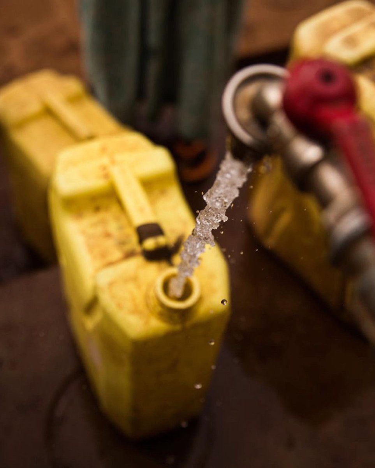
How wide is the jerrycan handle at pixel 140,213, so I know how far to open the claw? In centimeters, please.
About 3.2 cm
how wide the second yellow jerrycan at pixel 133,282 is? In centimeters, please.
About 21.1 cm
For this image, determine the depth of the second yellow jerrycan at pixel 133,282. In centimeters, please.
About 103.4 cm
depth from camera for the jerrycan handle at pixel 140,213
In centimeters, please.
About 107.8 cm
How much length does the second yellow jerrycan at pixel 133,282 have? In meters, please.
About 0.387 m
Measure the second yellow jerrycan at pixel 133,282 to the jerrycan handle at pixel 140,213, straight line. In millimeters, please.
About 98 mm
